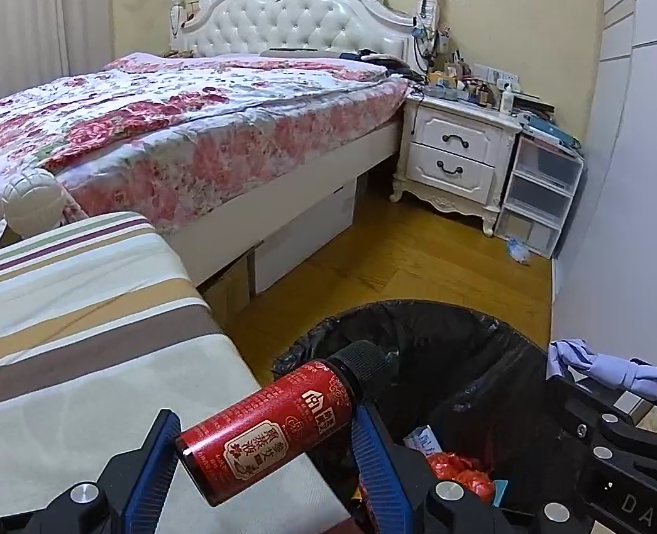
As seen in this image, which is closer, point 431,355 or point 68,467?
point 68,467

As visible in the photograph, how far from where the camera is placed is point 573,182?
4.796 ft

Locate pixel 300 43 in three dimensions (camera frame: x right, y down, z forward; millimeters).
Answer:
(-112, -1347, 2030)

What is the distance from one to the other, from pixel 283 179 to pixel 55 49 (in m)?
2.490

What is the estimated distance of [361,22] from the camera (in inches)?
72.64

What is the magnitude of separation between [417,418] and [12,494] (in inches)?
13.15

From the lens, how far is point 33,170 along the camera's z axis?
1.309 feet

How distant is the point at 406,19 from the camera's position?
1736 millimetres

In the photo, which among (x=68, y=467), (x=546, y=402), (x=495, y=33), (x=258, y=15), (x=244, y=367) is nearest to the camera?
(x=68, y=467)

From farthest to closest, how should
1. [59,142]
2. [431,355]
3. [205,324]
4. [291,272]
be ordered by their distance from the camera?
1. [291,272]
2. [59,142]
3. [431,355]
4. [205,324]

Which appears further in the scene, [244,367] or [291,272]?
[291,272]

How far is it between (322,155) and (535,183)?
1.042 meters

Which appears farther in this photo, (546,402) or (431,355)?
(431,355)

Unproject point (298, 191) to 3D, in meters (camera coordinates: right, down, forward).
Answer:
(-0.084, -0.222, 1.116)

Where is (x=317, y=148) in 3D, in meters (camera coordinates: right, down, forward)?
(-0.025, -0.355, 1.115)

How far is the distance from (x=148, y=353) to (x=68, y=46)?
3.129 meters

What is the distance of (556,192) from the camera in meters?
1.528

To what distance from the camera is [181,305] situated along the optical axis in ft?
0.721

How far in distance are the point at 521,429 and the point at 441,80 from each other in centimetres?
183.5

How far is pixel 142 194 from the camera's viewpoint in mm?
609

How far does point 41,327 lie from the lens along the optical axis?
0.614 feet

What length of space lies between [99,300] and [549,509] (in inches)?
9.86

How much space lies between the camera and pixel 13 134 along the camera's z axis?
1.990ft
